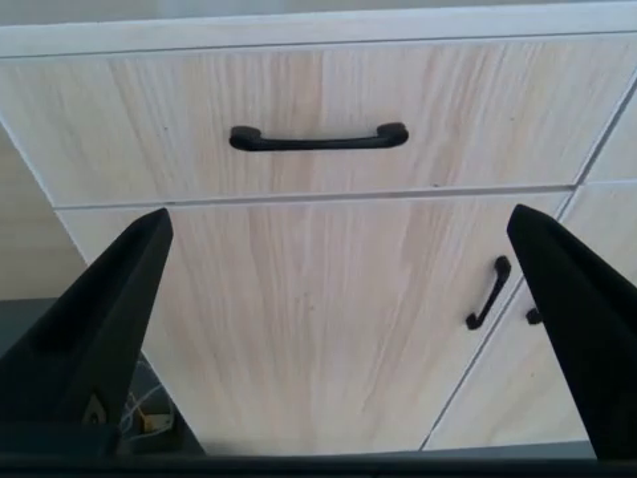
Of the spot at (117, 118) and the spot at (612, 239), which is a longer way from the camera? Answer in a sentence.
As for the spot at (117, 118) and the spot at (612, 239), the farther away is the spot at (612, 239).
closer one? the spot at (474, 433) / the spot at (508, 312)
Answer in a sentence.
Of the spot at (474, 433) and the spot at (508, 312), the camera is closer to the spot at (508, 312).
Say the depth of the spot at (344, 21). Answer in a sentence.
From the viewpoint of this photo, the spot at (344, 21) is 10.7 inches away.
